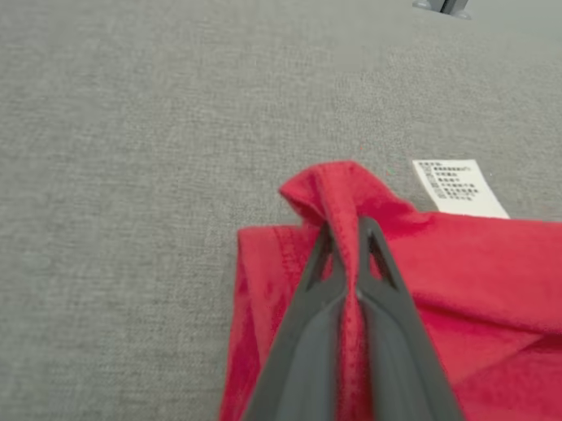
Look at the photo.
The distance between the lens and the spot at pixel (88, 168) is 17 cm.
A straight line from the spot at pixel (325, 110) to the spot at pixel (442, 49) would be 13 cm long.
In this photo, of the spot at pixel (355, 119) and the spot at pixel (172, 367), the more distant one is the spot at pixel (355, 119).
The estimated distance from the spot at pixel (88, 168) to the spot at pixel (355, 119) is 12 cm.
Measured from the camera, the spot at pixel (442, 49) is 26 cm away.
Of the spot at pixel (127, 185) and the spot at pixel (109, 300), the one with the larger depth is the spot at pixel (127, 185).
The estimated depth of the spot at pixel (325, 110) from the camera is 20 cm.
In the real scene, the spot at pixel (109, 300) and the spot at pixel (172, 367) are separated by 3 cm, point to point.
